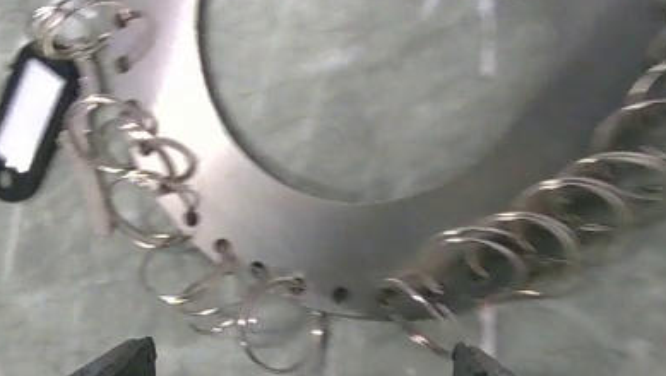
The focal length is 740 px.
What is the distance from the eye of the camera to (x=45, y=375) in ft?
0.70

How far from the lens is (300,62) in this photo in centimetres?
18.5

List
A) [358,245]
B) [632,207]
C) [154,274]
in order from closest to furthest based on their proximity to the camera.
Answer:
1. [632,207]
2. [358,245]
3. [154,274]

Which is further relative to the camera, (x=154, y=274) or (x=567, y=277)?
(x=154, y=274)

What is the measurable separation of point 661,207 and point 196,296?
0.12 meters

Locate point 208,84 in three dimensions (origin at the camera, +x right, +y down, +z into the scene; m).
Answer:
(-0.032, -0.026, 0.194)

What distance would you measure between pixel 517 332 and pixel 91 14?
13.9 cm

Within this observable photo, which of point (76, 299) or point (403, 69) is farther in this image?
point (76, 299)

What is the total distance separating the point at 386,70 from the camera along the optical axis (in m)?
0.18

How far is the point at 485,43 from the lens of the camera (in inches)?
6.68

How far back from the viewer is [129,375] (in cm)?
12.6

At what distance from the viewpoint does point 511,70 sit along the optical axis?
0.550 ft

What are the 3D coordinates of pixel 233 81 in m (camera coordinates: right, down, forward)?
(-0.025, -0.027, 0.191)

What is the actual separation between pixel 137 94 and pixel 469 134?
8.9 cm

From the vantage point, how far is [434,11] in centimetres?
17.4

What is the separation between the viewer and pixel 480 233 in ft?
0.56

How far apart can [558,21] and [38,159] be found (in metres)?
0.14

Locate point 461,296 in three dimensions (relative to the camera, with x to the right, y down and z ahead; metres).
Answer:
(0.030, 0.026, 0.172)

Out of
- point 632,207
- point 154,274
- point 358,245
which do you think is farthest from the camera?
point 154,274

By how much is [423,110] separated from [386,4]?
0.086 ft

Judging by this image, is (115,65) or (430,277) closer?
(430,277)

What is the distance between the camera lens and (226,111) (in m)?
0.19

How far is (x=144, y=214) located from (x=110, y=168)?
0.02 meters
